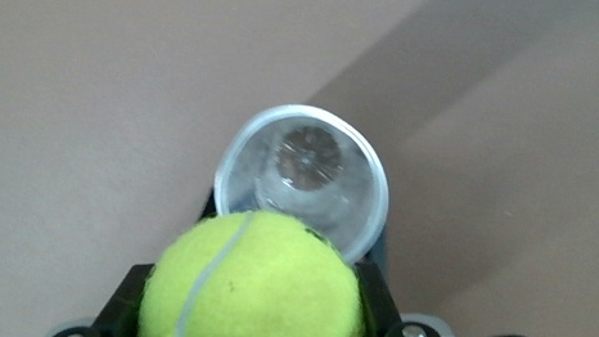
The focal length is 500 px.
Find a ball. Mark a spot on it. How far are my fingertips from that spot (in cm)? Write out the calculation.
Where the fingertips would meet: at (255, 283), depth: about 16.4 cm
Ball: at (250, 314), depth: about 11.1 cm
Forward = object depth - fingertip depth = 11.1 - 16.4 = -5.3 cm
Right of the fingertips: about 0.2 cm
Down from the fingertips: about -1.2 cm
Straight-line distance = sqrt(forward^2 + right^2 + down^2) = sqrt((-5.3)^2 + 0.2^2 + (-1.2)^2) = 5.4 cm
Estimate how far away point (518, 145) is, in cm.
40.7
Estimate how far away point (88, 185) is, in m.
0.463
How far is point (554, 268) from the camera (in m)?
0.420
